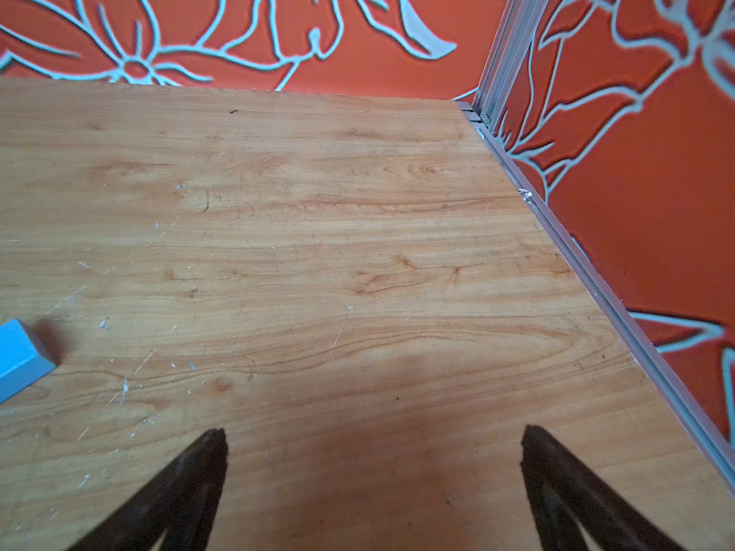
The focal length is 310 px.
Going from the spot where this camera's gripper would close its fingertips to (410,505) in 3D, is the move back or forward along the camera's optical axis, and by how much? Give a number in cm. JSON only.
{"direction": "forward", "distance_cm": 5.1}

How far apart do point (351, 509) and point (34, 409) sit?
6.26 inches

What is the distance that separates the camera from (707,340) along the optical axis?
0.785 feet

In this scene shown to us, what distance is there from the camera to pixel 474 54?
424 millimetres

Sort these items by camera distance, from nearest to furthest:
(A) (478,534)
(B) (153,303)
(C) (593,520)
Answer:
(C) (593,520), (A) (478,534), (B) (153,303)

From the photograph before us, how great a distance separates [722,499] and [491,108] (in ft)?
1.504

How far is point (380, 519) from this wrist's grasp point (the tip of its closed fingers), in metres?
0.073

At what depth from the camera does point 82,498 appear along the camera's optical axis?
13.7cm

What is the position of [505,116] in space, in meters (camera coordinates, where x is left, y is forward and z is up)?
(-0.205, 0.451, 0.222)

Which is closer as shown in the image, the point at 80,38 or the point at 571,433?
the point at 571,433

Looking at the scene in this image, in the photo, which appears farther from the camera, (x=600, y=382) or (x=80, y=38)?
(x=80, y=38)

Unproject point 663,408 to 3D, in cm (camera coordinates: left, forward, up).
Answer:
(-18.6, 19.1, -7.8)

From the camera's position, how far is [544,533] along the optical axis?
8.5cm

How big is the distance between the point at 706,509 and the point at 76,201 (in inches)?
17.25

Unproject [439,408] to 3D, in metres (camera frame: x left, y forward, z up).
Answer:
(-0.041, 0.176, -0.070)

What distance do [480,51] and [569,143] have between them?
0.606 feet

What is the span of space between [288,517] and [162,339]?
4.46 inches

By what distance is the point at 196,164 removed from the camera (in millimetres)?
278

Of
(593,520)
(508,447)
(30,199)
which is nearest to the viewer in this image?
(593,520)

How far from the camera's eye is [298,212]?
25.7 centimetres

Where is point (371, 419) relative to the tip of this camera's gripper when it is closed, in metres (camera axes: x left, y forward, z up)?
(0.001, 0.072, -0.024)

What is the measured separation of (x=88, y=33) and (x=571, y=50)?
53.6 centimetres

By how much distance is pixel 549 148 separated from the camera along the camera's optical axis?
0.377 metres

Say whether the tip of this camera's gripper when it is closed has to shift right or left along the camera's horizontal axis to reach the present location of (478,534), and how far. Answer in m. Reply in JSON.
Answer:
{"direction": "right", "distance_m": 0.049}

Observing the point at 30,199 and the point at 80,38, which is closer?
the point at 30,199

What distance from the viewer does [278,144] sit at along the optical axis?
0.314 metres

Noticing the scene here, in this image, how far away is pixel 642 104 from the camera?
26.9cm
